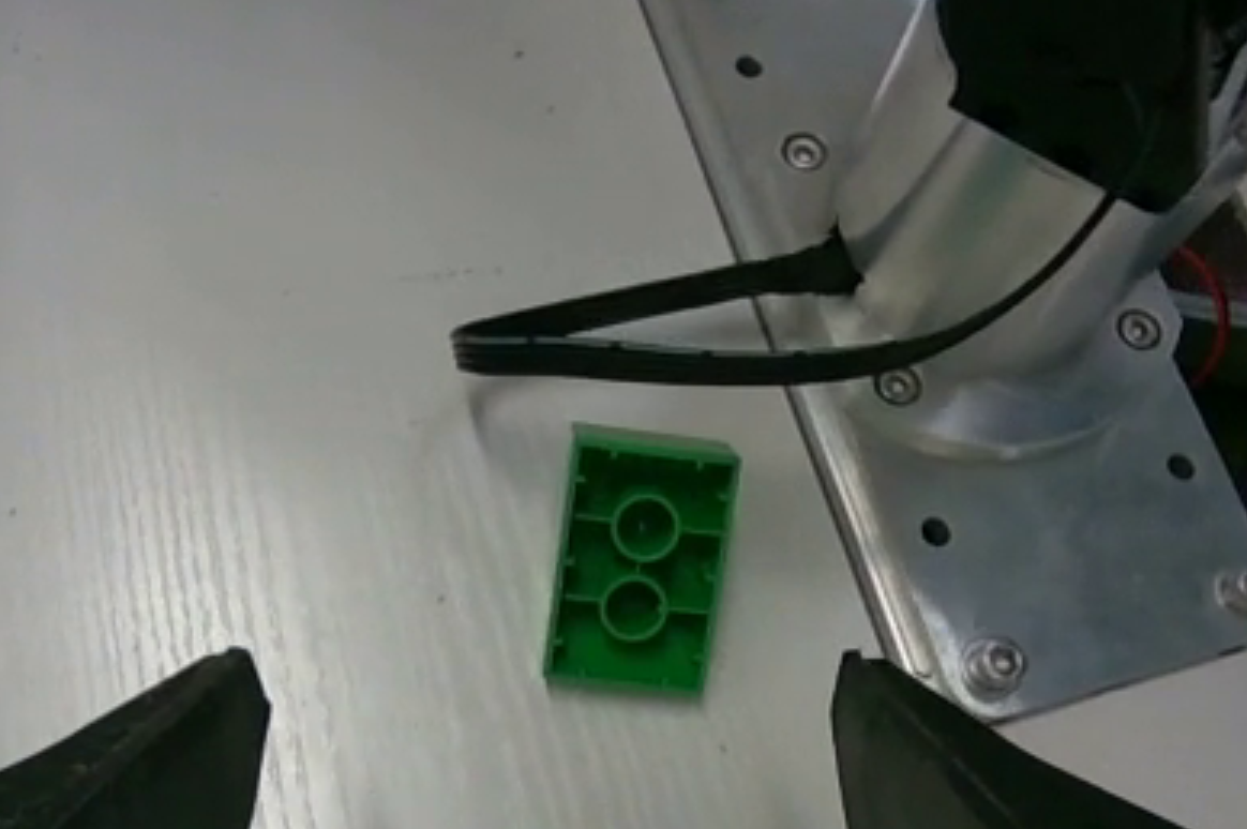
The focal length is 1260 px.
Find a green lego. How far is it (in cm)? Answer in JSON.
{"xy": [647, 496], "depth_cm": 23.9}
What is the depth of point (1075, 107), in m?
0.186
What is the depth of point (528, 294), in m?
0.279
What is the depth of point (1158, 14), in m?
0.163
